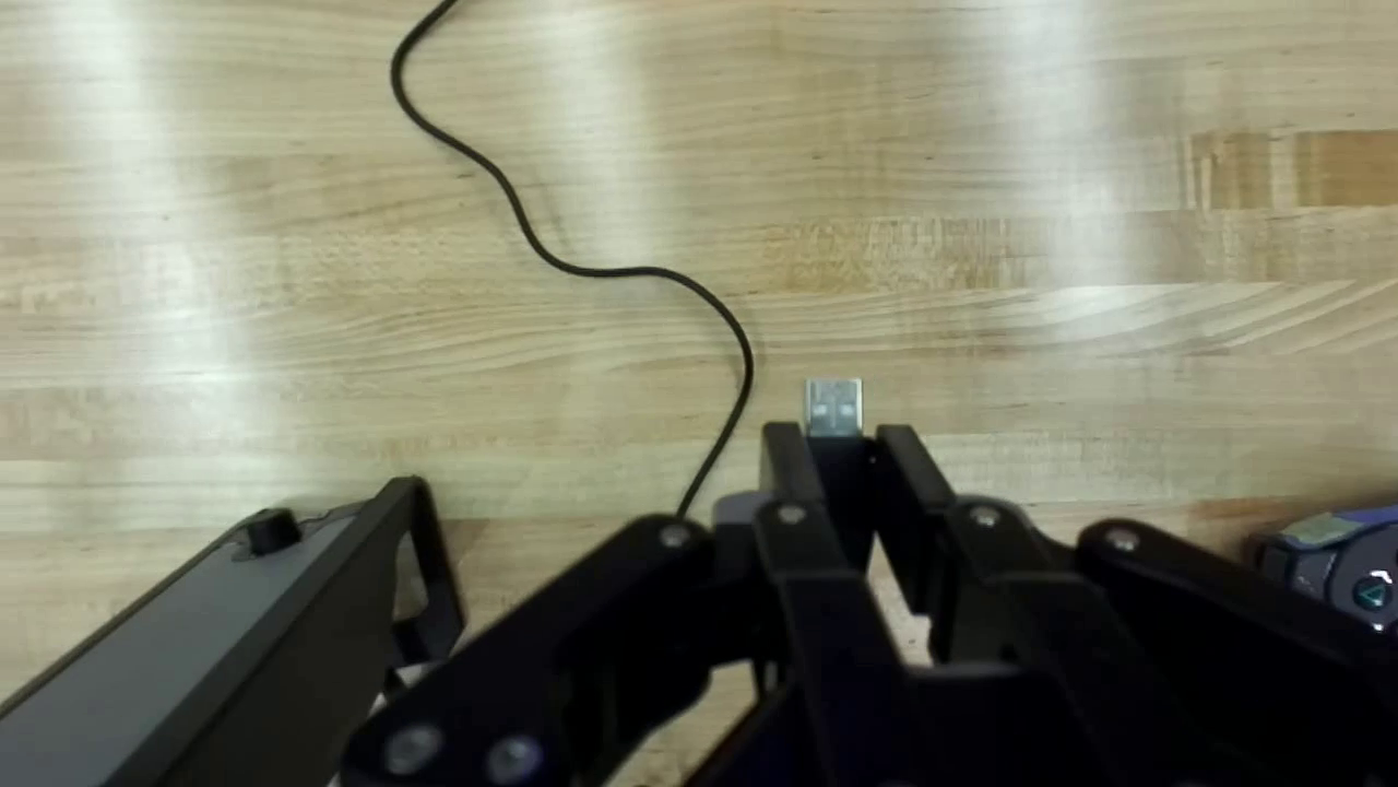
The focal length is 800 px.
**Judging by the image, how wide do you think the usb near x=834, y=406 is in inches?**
0.5 in.

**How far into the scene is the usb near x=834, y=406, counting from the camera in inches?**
6.8 in.

